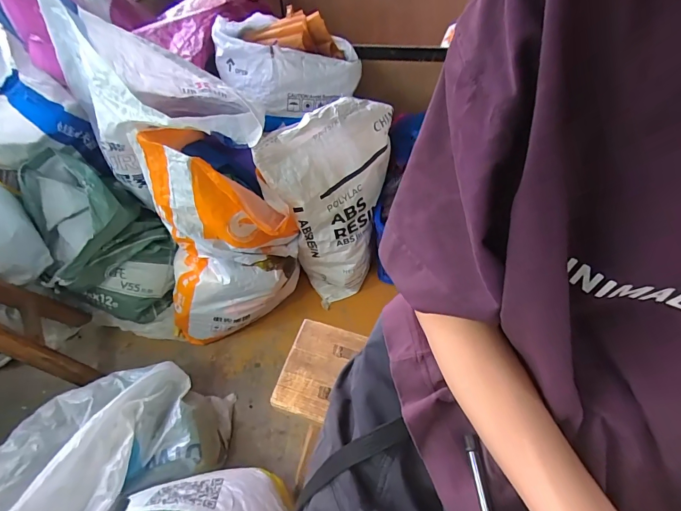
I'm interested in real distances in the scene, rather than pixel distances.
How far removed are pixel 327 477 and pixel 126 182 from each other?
96.6cm

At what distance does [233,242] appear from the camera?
0.938m

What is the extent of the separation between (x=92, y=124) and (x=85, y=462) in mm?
920

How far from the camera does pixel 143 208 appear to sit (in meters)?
1.192

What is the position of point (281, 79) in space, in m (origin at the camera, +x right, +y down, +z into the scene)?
(-0.166, -0.493, 1.027)

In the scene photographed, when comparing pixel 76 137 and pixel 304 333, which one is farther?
pixel 76 137

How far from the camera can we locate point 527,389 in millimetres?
284

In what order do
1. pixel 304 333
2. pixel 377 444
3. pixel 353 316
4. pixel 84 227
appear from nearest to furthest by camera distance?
pixel 377 444, pixel 304 333, pixel 84 227, pixel 353 316

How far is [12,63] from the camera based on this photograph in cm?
90.0

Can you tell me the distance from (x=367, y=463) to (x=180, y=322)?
91.3 centimetres

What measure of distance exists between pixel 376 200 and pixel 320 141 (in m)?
0.259

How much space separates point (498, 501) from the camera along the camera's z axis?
319 millimetres

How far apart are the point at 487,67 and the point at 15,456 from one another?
108.9 centimetres

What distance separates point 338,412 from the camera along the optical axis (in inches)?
16.44

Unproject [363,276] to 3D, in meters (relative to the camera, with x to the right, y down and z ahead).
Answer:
(0.075, 0.069, 1.245)

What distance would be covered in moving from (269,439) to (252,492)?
32.5 centimetres

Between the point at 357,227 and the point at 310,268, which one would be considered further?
the point at 310,268

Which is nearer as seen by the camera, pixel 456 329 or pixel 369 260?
pixel 456 329

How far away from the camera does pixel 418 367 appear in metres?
0.363

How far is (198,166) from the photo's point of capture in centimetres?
78.5

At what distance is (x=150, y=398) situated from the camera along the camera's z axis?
0.884 metres

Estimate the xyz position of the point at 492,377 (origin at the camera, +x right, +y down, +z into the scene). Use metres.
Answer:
(0.115, 0.092, 0.291)

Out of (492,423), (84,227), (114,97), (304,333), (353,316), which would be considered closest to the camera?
(492,423)
